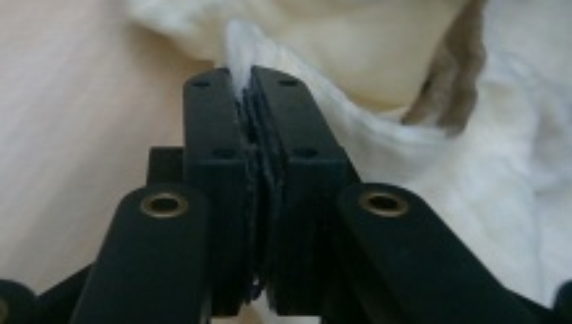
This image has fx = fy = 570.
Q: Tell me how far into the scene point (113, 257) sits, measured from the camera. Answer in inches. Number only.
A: 2.5
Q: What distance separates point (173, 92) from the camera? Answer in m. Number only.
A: 0.150
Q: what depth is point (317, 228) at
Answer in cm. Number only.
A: 8.1
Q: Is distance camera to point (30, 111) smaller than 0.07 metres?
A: No
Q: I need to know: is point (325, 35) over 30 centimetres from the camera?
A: No
